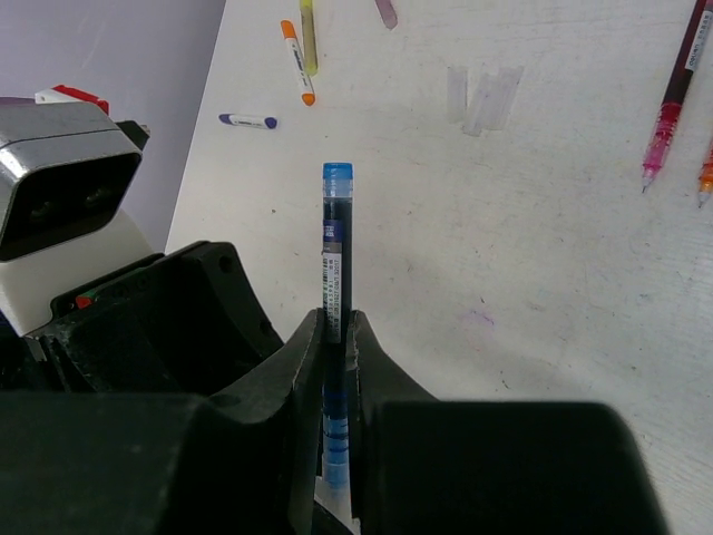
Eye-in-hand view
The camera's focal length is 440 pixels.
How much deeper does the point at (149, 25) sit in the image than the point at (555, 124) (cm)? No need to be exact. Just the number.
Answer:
33
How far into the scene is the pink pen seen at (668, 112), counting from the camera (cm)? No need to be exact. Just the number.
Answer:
23
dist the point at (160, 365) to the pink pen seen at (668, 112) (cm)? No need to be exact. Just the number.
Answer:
27
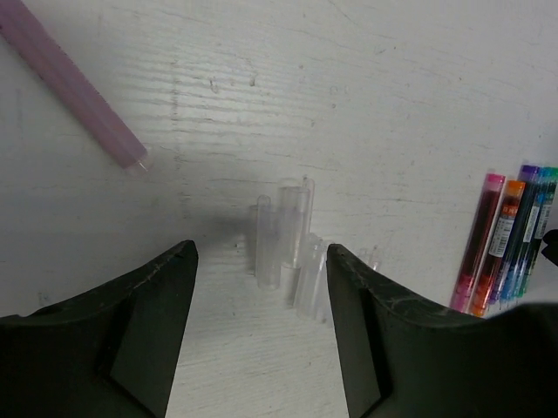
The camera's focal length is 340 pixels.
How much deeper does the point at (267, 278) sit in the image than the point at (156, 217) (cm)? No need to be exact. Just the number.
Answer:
3
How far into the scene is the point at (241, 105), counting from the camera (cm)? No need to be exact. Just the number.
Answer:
14
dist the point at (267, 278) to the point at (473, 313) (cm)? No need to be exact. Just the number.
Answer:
20
